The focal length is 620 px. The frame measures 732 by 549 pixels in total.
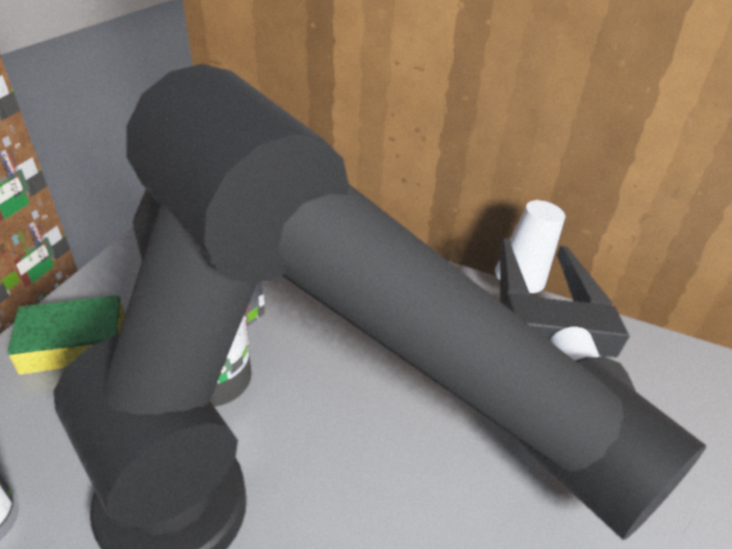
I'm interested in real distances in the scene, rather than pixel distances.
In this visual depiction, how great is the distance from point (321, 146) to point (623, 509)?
0.365m

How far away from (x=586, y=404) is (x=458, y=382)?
4.28 inches

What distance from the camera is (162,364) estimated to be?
44.4 cm

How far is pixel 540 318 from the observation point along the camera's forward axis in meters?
0.641

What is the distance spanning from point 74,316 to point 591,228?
0.677m

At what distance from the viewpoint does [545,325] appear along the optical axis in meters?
0.634

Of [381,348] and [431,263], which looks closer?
[431,263]

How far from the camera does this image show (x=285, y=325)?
2.626 feet

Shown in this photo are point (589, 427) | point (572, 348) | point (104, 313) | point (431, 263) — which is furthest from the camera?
point (104, 313)

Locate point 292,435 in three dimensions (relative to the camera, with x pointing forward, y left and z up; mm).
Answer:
(678, 80, -176)

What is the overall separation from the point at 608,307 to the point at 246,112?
0.468 metres

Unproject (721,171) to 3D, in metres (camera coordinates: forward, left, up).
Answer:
(0.737, -0.428, 0.124)

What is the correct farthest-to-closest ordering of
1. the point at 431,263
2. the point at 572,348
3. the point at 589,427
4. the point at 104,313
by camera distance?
the point at 104,313 → the point at 572,348 → the point at 589,427 → the point at 431,263

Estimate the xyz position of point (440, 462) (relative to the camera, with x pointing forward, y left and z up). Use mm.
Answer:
(660, -80, -201)

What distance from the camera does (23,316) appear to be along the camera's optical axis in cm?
74.1

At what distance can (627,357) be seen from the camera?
78.3 centimetres

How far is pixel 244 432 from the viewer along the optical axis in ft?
2.226

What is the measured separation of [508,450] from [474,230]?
1.220 ft

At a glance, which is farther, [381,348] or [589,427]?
[381,348]

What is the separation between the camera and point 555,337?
2.076 ft

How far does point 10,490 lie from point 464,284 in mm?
480

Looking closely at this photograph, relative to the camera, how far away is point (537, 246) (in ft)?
2.472

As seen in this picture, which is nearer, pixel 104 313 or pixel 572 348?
pixel 572 348
